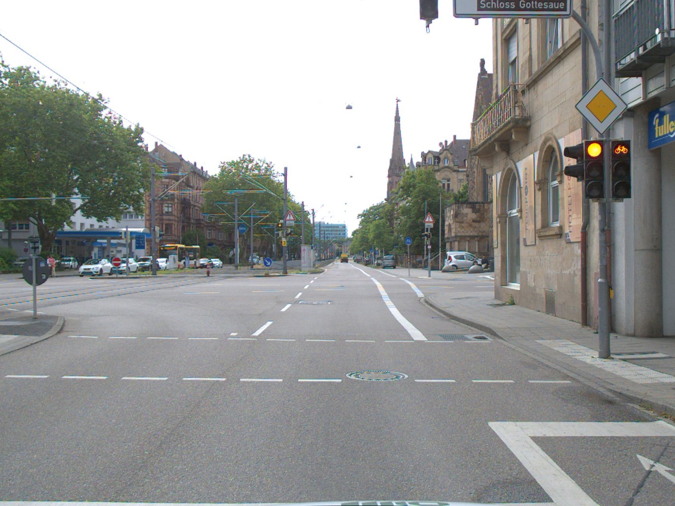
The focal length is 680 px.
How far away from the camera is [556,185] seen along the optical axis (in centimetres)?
1627

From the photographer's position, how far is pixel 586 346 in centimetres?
1108

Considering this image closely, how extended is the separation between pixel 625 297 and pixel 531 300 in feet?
17.8

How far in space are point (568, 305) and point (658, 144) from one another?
14.0 ft

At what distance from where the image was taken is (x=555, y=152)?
52.6 ft

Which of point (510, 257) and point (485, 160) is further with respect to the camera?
point (485, 160)

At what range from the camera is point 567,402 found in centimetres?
690

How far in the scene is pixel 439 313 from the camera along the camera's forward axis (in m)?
19.4

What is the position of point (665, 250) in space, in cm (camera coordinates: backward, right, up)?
(-1213, 593, 5)

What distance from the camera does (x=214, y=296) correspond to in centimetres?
2445

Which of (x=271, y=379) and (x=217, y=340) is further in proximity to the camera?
(x=217, y=340)

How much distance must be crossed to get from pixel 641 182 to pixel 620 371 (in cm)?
460

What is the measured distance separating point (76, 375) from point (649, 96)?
9.77 metres

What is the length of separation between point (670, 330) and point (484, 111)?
35.0ft

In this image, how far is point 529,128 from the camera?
17669 millimetres

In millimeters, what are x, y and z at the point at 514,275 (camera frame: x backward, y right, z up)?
(-20902, 5478, -670)

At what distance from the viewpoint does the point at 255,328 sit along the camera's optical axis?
46.2 feet

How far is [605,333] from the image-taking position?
1236cm

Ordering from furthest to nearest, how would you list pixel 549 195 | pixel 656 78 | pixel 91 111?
pixel 91 111 > pixel 549 195 > pixel 656 78

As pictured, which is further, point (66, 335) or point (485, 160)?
point (485, 160)

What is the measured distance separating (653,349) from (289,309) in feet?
35.8

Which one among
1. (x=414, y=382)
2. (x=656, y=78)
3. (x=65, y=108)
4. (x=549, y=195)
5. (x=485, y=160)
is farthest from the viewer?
(x=65, y=108)

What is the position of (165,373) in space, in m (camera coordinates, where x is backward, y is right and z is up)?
(-8.42, -2.11, -1.41)
